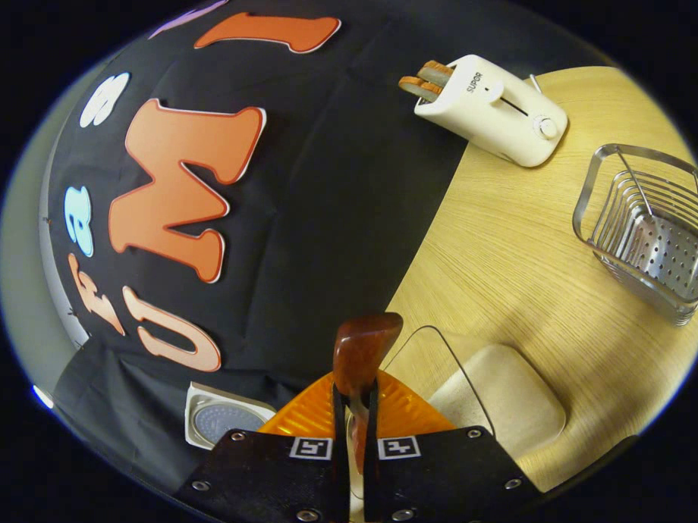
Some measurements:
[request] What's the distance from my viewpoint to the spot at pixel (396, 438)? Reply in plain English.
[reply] Estimated at 6.2 cm.
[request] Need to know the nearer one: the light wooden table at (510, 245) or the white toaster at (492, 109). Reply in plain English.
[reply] The white toaster is closest.
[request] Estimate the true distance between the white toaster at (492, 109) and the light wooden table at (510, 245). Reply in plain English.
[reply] My estimate is 19.5 cm.
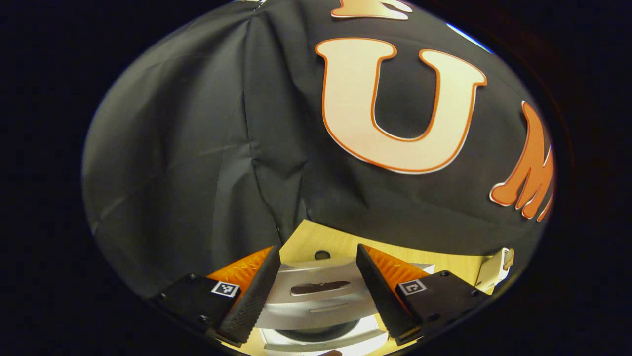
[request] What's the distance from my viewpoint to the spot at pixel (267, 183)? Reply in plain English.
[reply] Estimated at 45.0 cm.
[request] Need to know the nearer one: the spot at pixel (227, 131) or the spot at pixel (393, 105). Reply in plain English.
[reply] The spot at pixel (393, 105) is closest.
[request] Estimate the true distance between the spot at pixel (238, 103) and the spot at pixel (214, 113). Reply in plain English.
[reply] My estimate is 7.2 cm.
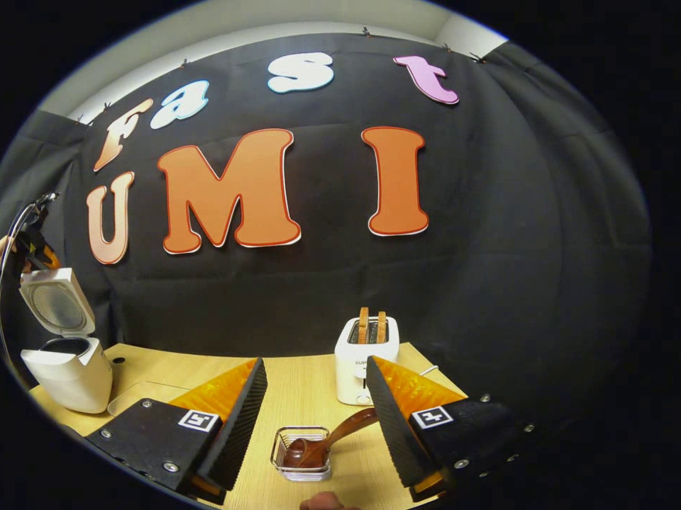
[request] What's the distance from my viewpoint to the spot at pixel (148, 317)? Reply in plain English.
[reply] Estimated at 50.5 cm.
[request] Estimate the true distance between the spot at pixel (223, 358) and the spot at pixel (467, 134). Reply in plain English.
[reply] My estimate is 108.0 cm.
